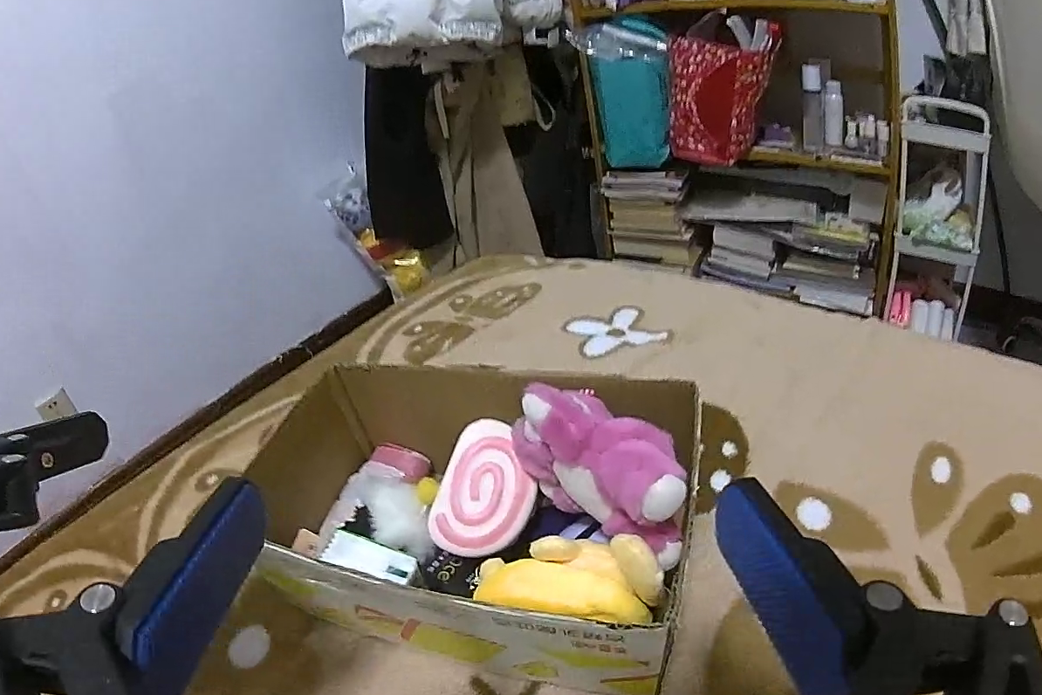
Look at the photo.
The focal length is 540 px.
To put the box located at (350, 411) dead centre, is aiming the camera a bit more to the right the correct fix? No
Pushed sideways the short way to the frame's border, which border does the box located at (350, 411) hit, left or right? Left
